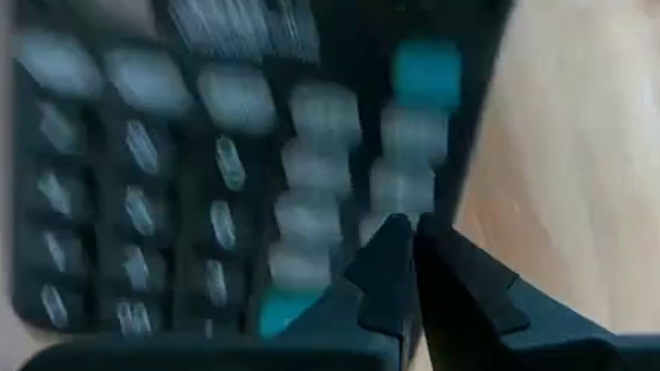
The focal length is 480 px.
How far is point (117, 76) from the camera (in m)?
0.101
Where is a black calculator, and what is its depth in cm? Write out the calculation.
Pixel: (257, 31)
Edge pixels: (11, 115), (479, 115)
Apparent size = 479 - 11 = 468 px
Real size ≈ 10.2 cm
Depth = focal length * real size / apparent size = 480 * 10.2 / 468 = 10.5 cm
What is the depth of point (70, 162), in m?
0.106
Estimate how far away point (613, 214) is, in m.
0.164
